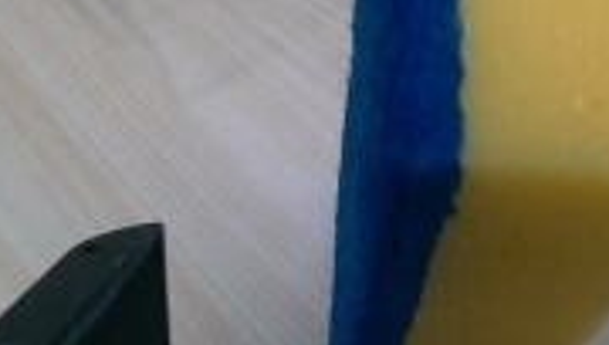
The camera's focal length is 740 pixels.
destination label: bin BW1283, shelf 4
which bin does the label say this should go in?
bin BW1283
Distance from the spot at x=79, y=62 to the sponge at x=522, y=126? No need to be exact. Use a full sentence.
The distance from the sponge at x=522, y=126 to the spot at x=79, y=62 is 178 millimeters.
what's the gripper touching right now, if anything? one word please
nothing
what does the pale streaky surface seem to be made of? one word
wood
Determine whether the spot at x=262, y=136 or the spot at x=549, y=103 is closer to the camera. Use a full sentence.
Measured from the camera, the closer of the spot at x=262, y=136 and the spot at x=549, y=103 is the spot at x=549, y=103.
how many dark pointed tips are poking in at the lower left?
there's just one.
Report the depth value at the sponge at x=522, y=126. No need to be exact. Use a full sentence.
The sponge at x=522, y=126 lies at roughly 65 millimeters from the camera.
